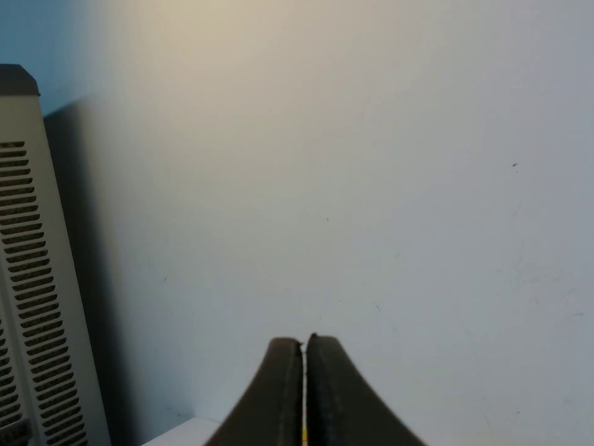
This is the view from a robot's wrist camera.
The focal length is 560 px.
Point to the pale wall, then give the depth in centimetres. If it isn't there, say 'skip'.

(372, 186), 65cm

